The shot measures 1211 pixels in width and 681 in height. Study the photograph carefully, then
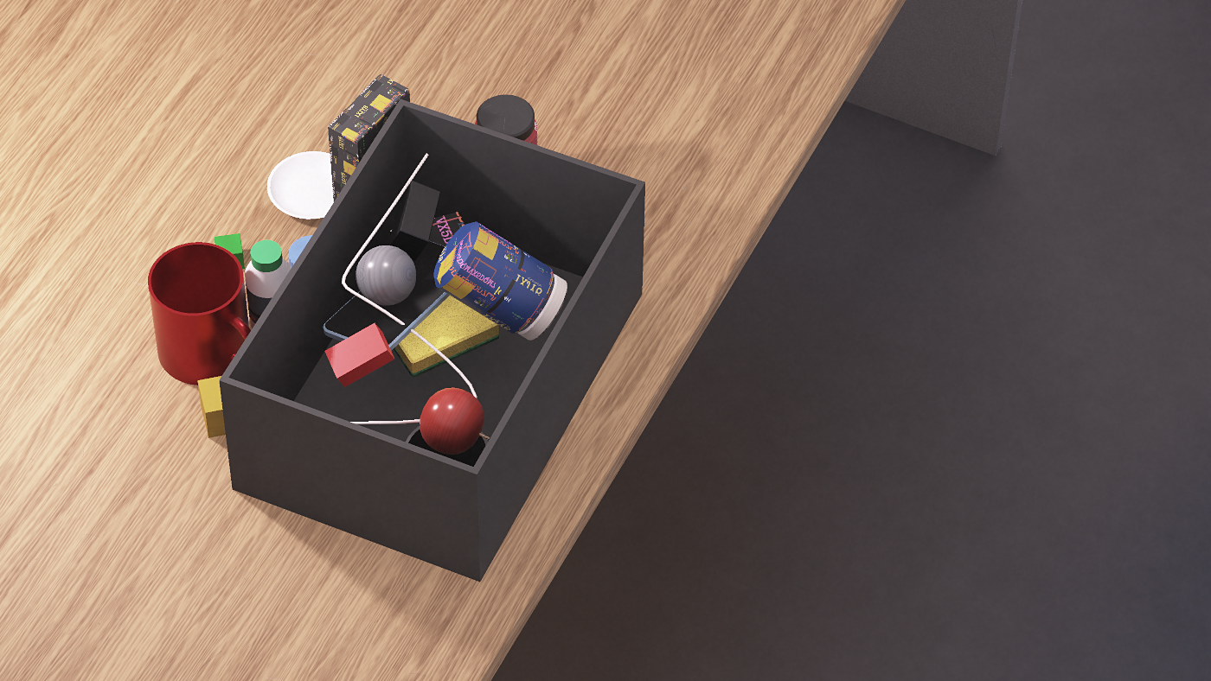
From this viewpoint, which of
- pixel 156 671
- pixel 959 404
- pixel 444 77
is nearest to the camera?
pixel 156 671

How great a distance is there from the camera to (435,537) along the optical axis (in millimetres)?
3340

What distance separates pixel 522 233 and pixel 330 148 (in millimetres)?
212

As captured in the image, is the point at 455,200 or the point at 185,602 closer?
the point at 185,602

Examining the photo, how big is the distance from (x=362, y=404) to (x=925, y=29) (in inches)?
49.66

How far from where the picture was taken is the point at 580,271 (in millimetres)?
3587

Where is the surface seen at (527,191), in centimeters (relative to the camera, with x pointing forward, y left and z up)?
(352.6, 7.7, 14.6)

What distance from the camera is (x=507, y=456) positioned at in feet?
10.856

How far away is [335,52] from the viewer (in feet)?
12.405

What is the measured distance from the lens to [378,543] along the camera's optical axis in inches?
133.48

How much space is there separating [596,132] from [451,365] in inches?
16.32

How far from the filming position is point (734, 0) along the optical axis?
12.577ft

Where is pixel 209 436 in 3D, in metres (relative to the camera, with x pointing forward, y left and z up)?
(3.466, 0.380, -0.093)

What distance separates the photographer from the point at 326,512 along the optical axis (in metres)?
3.389

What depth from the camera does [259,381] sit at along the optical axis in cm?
338.2

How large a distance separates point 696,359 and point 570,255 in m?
0.832

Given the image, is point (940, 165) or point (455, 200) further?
point (940, 165)
